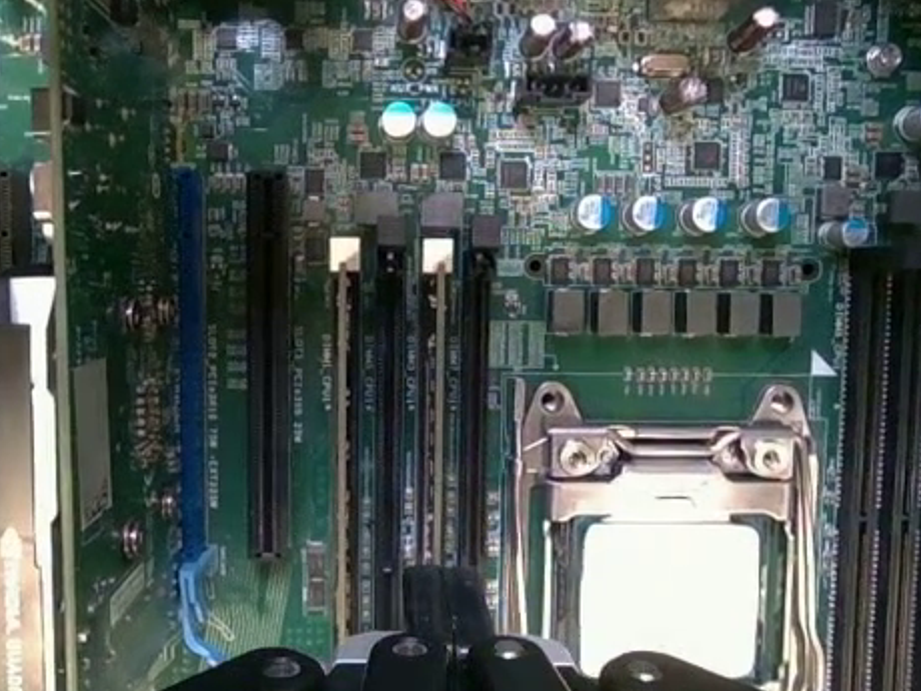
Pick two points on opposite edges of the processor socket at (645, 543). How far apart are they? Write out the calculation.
Actual span ≈ 7.5 cm
Opposite edges: (508, 543), (816, 545)
Span in pixels = √((816 − 508)² + (545 − 543)²) = 308 px
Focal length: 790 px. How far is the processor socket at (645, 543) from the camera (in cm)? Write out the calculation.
Depth = focal length × actual span ÷ span in pixels = 790 × 7.5 ÷ 308 = 19.2 cm
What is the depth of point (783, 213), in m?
0.180
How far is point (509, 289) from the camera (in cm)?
18.8
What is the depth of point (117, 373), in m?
0.138
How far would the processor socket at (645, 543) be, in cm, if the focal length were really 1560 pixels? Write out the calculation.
Depth = focal length × actual span ÷ span in pixels = 1560 × 7.5 ÷ 308 = 38.0 cm
